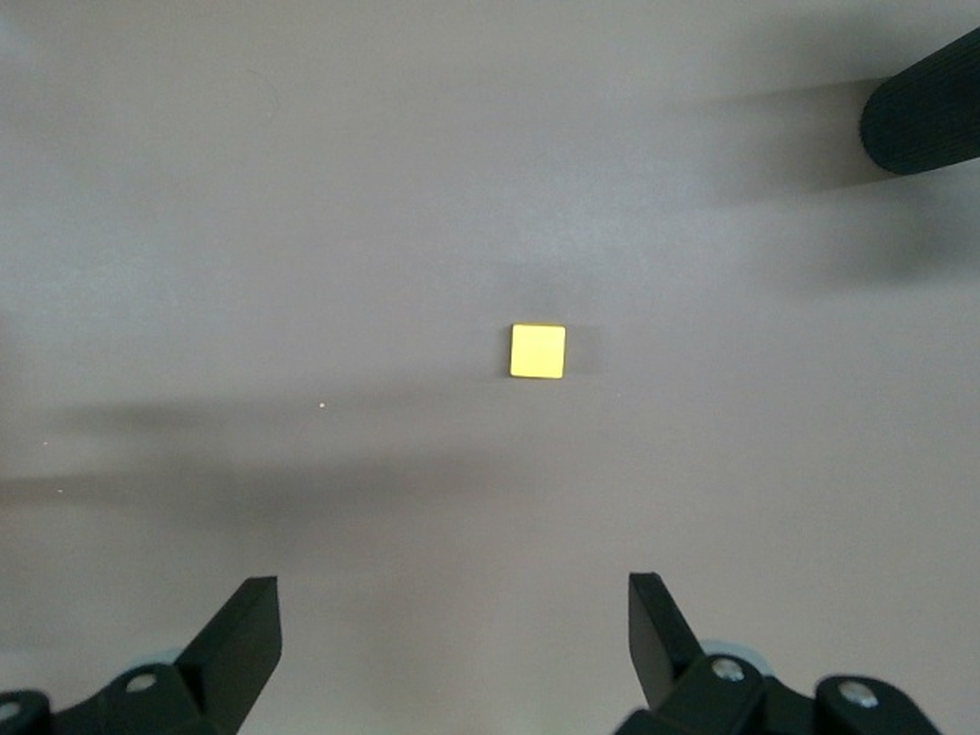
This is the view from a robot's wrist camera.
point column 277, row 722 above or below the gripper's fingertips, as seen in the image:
below
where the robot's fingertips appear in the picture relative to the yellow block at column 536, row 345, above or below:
below
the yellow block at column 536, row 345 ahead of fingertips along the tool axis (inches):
16.1
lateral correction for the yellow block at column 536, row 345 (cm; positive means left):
-5.6
